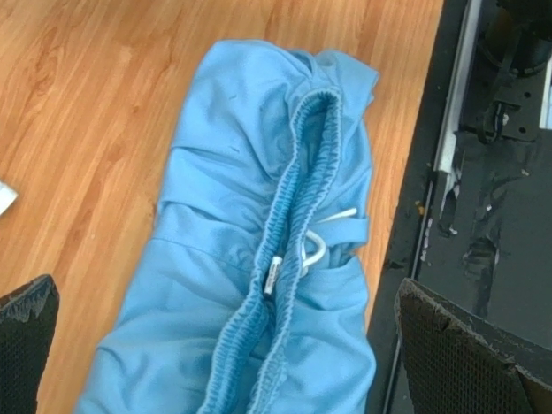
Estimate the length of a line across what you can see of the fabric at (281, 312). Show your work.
Physical span ~ 19.3 cm
Edge pixels: (140, 261), (367, 343)
Span in the image = sqrt((367 - 140)**2 + (343 - 261)**2) = 241 px
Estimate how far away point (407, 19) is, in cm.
59.0
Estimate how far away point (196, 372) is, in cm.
43.4
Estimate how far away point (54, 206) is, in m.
0.52
